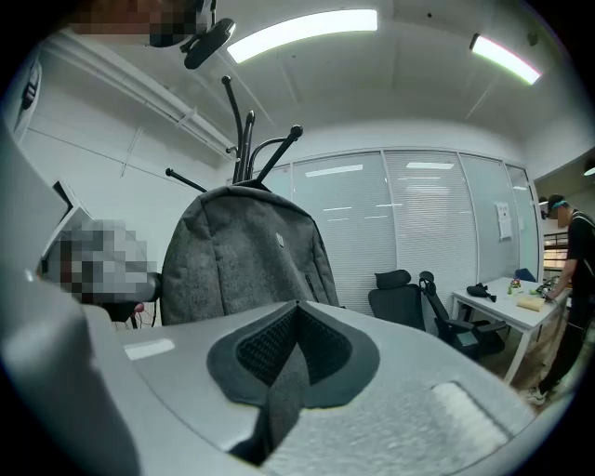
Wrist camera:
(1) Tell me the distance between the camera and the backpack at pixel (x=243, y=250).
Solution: Depth: 17.8 cm.
